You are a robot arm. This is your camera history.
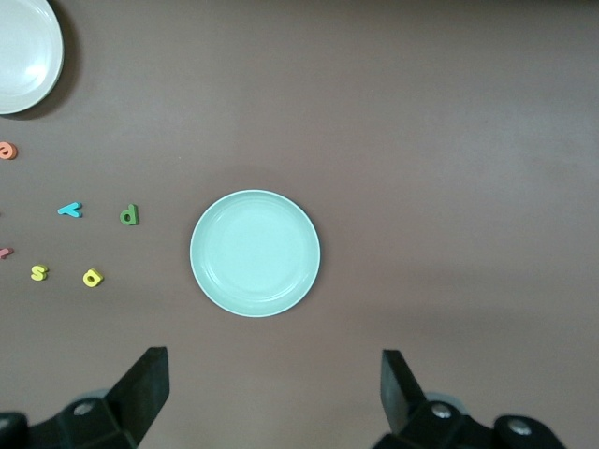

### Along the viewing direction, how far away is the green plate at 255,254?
Maybe 573 mm.

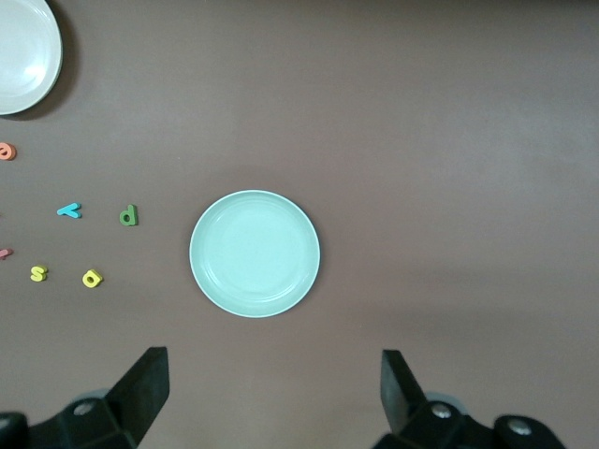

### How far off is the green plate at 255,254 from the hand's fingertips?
Distance is 413 mm.

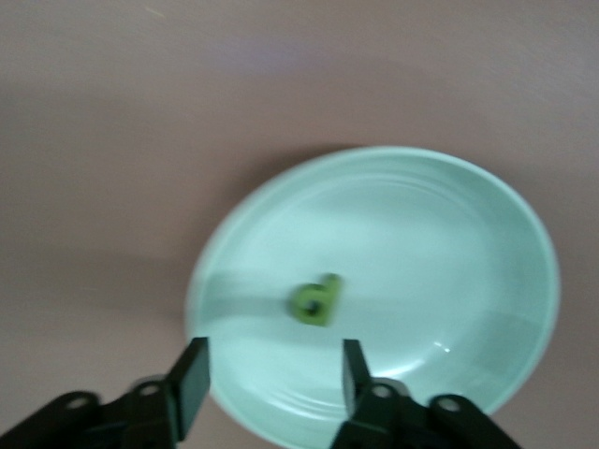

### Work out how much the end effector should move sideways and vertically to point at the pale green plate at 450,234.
Needs 93 mm to the right and 50 mm up to point at the pale green plate at 450,234.

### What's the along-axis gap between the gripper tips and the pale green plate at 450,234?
Estimated 42 mm.

